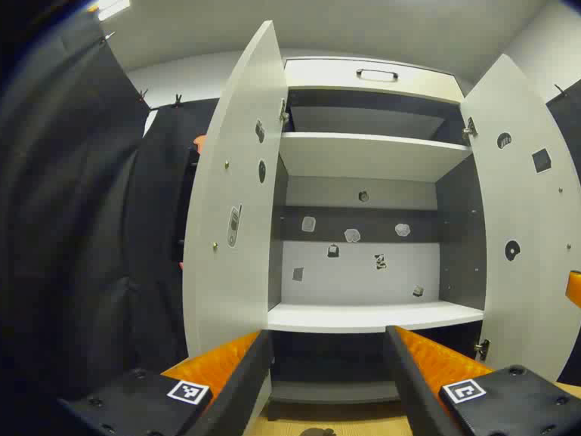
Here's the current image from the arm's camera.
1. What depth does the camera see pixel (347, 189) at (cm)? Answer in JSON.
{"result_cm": 80}
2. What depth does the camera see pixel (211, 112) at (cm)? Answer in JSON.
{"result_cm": 112}
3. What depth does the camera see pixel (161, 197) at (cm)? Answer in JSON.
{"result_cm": 102}
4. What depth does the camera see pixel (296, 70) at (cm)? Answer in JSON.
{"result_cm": 63}
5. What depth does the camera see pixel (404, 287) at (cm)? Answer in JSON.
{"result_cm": 72}
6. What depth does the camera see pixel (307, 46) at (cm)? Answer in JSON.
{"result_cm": 165}
